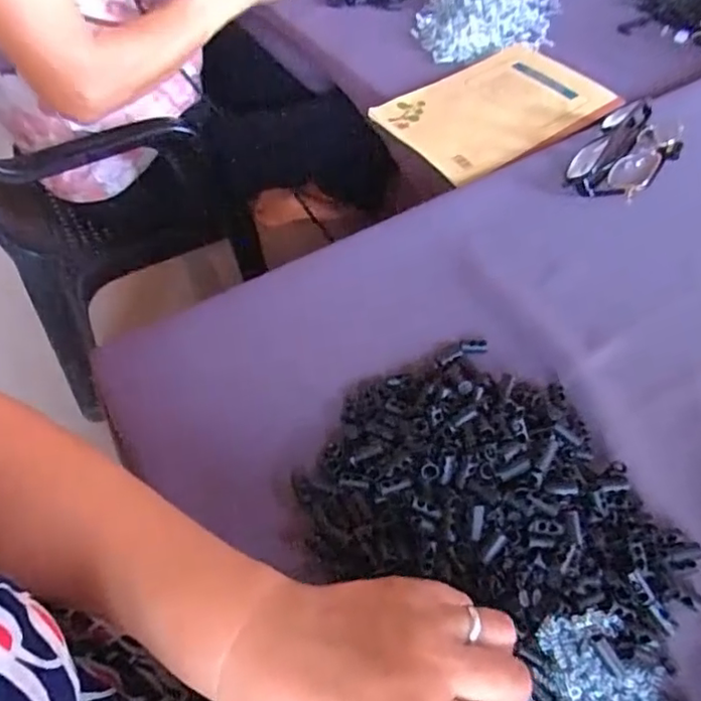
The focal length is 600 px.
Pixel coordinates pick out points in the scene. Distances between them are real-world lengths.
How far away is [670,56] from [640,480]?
54.6 centimetres

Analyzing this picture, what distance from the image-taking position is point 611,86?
639 mm

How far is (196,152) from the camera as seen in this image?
825mm

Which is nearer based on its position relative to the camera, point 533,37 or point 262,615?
point 262,615

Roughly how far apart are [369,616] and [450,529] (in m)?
0.079

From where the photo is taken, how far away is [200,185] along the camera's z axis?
0.861 m

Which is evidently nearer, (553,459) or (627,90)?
(553,459)

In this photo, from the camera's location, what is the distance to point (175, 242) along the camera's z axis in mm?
897

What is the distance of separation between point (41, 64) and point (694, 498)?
0.618 m

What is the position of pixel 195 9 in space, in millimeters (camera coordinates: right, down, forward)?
(-161, -354, 618)

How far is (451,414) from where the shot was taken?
1.170ft

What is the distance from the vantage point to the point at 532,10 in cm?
73.3

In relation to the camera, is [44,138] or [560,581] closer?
[560,581]

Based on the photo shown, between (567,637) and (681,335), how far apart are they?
0.241m

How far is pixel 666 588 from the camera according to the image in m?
0.315

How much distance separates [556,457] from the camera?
343 mm

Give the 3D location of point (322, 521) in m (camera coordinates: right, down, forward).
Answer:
(-0.016, 0.097, 0.340)

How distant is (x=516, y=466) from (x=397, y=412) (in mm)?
78

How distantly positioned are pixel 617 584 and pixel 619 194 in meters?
0.323

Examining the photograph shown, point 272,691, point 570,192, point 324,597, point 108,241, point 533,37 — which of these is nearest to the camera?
point 272,691

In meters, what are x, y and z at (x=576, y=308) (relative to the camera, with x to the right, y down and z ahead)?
(0.165, -0.031, 0.435)

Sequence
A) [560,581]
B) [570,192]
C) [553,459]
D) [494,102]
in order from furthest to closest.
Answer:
[494,102] → [570,192] → [553,459] → [560,581]

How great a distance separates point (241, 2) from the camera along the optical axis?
25.79 inches
